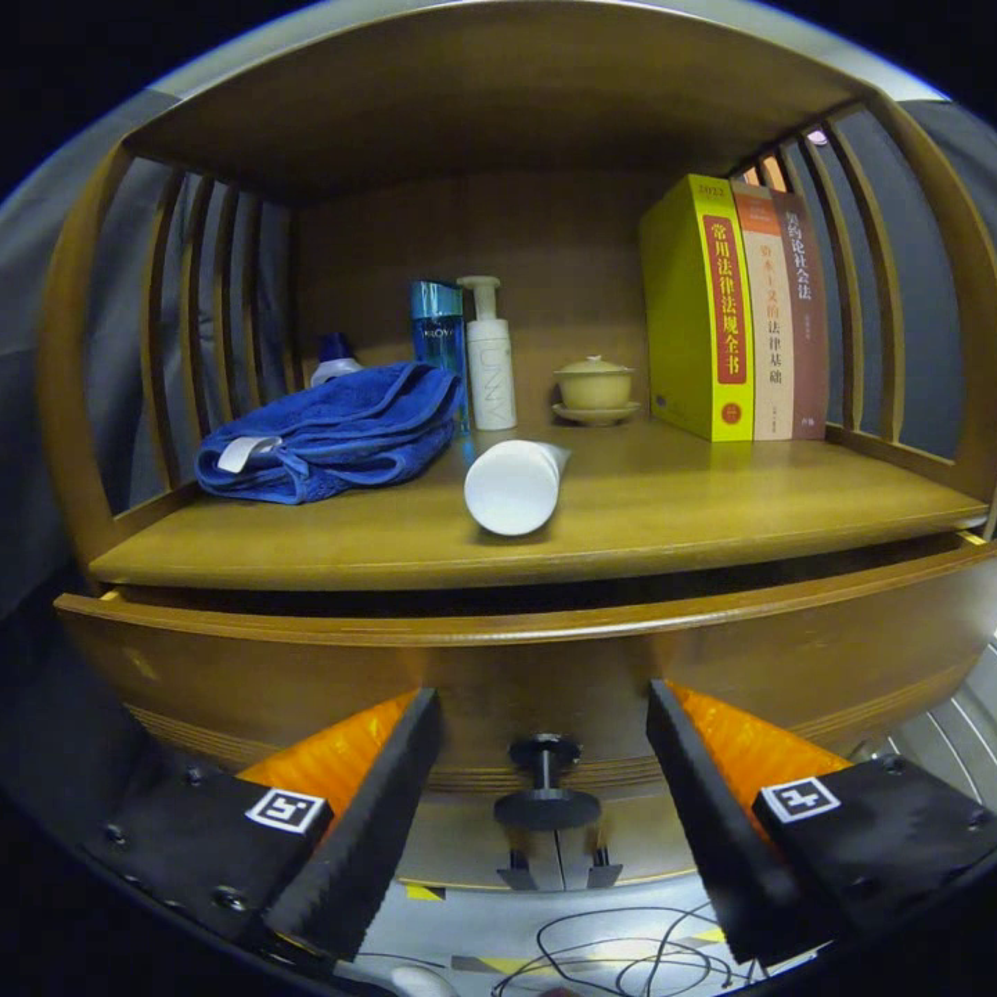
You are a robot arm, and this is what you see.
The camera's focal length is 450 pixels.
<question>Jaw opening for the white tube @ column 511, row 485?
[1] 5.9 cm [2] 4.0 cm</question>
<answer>2</answer>
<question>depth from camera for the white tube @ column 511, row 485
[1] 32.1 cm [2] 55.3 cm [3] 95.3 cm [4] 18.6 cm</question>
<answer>4</answer>
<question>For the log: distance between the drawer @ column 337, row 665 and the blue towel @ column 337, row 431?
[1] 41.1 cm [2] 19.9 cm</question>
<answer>2</answer>
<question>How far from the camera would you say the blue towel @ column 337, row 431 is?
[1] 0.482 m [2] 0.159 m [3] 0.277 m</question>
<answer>3</answer>
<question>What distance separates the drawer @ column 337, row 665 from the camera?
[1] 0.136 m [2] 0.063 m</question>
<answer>1</answer>
